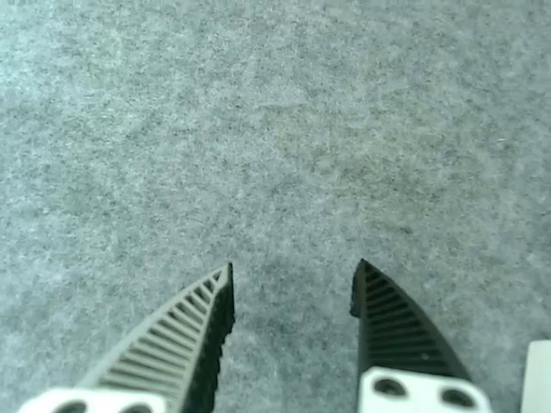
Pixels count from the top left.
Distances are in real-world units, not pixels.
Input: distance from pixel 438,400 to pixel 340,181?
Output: Close to 124mm.
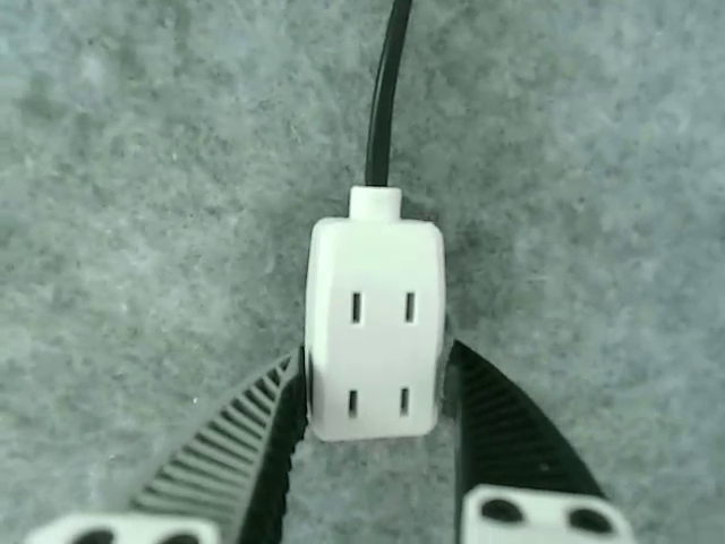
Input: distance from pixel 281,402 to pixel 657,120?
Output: Close to 117mm.
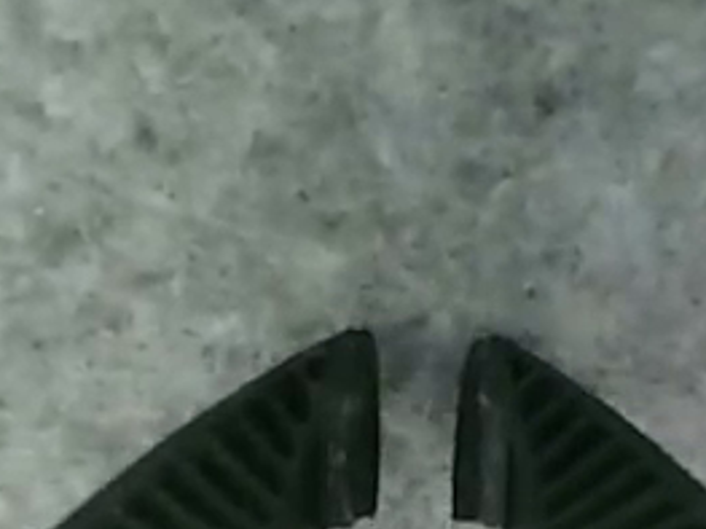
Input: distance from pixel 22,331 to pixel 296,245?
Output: Close to 29mm.
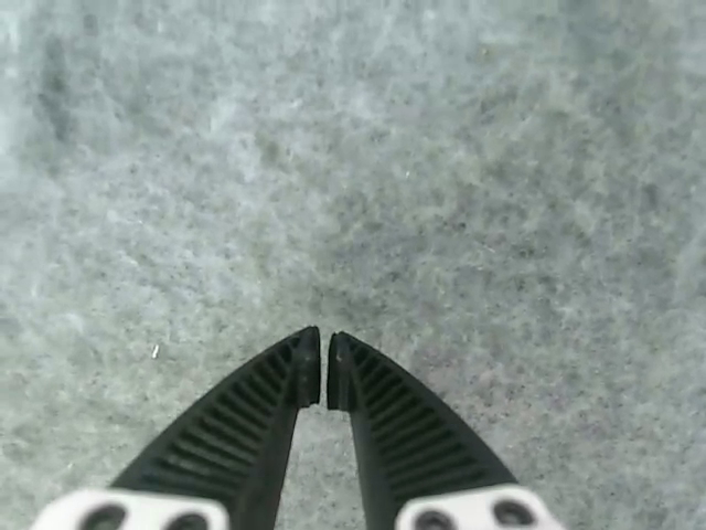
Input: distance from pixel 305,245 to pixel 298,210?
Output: Close to 9mm.
